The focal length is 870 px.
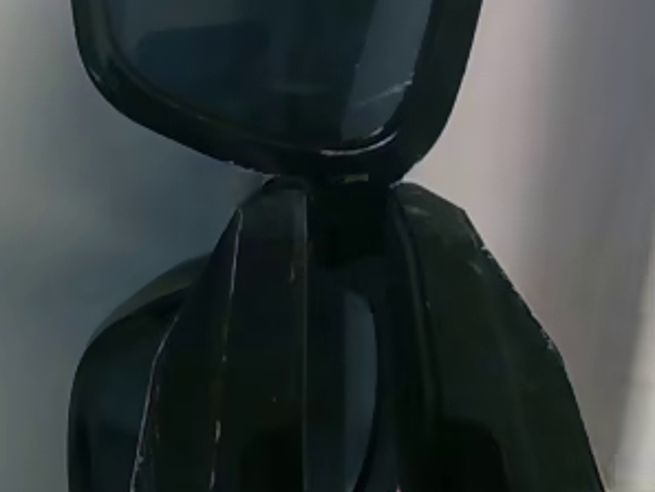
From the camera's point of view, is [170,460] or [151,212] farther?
[151,212]

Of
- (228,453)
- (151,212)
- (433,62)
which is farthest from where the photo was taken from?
(151,212)

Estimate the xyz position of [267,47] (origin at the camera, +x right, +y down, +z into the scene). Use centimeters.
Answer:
(-0.8, -2.6, 11.0)

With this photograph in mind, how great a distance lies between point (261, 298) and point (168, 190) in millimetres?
97

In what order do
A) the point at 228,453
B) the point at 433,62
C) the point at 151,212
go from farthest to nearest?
the point at 151,212
the point at 433,62
the point at 228,453

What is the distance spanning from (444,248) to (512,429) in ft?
0.09

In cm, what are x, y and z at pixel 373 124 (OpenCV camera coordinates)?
(0.6, -1.6, 11.6)

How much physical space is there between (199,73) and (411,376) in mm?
47

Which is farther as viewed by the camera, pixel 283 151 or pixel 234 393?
pixel 283 151

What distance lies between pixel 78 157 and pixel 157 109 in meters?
0.07

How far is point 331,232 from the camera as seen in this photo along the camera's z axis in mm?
121

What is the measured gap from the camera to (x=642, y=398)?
30.9cm

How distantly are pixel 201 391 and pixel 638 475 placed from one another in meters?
0.27

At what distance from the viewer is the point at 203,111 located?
111 mm

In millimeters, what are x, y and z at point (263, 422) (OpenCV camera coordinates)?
(-6, 16, 82)

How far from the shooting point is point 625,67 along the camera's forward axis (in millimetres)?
256

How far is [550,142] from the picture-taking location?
0.25 m

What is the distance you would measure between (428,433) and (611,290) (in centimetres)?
21.5

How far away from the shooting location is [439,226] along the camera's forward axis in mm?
108

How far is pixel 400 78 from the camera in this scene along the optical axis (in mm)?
114

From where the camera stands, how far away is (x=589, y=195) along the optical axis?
26.5 centimetres

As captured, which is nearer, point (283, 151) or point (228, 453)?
point (228, 453)

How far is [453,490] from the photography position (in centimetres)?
8.1
